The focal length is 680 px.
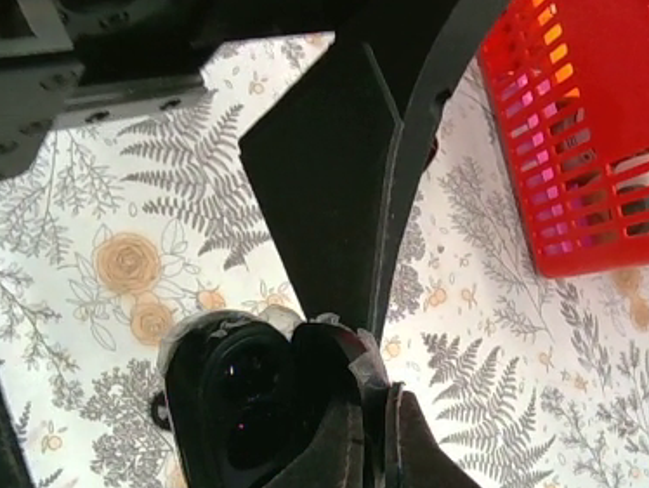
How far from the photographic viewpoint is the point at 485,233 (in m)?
0.553

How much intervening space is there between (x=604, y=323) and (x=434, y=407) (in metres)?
0.191

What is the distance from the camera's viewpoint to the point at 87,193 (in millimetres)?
447

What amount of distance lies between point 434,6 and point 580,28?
1.229 feet

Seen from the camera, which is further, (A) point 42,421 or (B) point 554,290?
(B) point 554,290

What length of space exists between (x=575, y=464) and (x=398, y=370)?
180mm

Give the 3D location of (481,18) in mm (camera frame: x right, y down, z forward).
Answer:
(33, -47, 145)

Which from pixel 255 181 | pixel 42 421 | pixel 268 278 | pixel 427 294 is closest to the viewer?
pixel 255 181

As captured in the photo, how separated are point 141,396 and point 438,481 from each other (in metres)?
0.367

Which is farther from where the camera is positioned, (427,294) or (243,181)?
(427,294)

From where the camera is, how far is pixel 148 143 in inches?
18.49

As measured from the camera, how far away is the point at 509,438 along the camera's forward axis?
51.5cm

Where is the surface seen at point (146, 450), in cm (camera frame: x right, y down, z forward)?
(-11.0, 12.8, 41.9)

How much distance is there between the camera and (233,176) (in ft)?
1.592

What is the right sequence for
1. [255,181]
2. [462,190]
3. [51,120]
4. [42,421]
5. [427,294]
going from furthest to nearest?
1. [462,190]
2. [427,294]
3. [42,421]
4. [255,181]
5. [51,120]

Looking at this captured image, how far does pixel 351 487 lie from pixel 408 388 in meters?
0.416

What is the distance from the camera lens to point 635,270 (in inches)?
23.90

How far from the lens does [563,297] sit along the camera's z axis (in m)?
0.568

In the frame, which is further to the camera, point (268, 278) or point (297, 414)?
point (268, 278)

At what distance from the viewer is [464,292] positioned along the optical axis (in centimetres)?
53.2

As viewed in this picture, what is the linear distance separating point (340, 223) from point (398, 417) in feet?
0.218

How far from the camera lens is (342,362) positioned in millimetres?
138

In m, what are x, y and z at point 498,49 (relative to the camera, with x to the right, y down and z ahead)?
(0.142, -0.156, 0.560)
